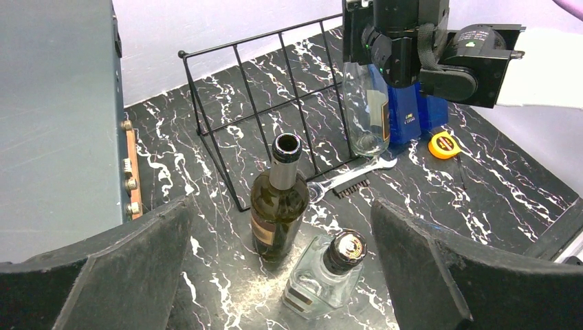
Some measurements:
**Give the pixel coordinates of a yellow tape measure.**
column 443, row 144

